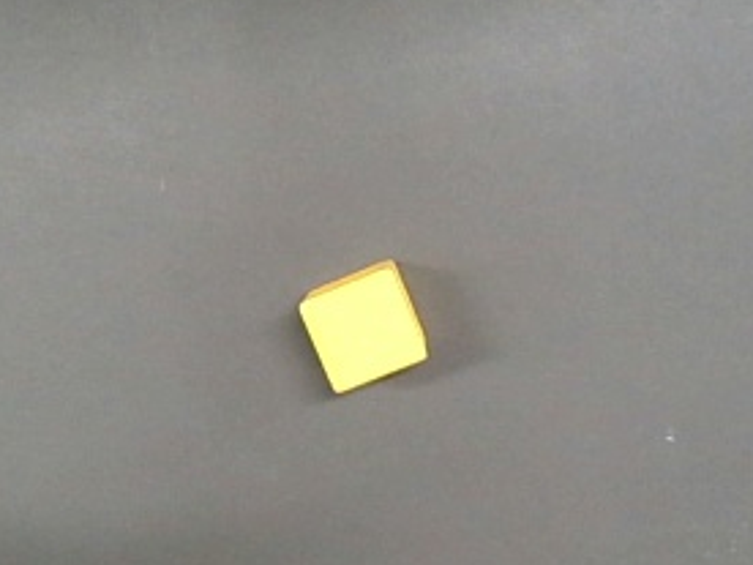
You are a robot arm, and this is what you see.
Does the yellow block near (361, 323) measure less than 28 mm from side to side? (Y/N)
Answer: N.
Estimate how far from the lens the yellow block near (361, 323) is. Answer in mm. No need to be exact. Just the number.
Answer: 531
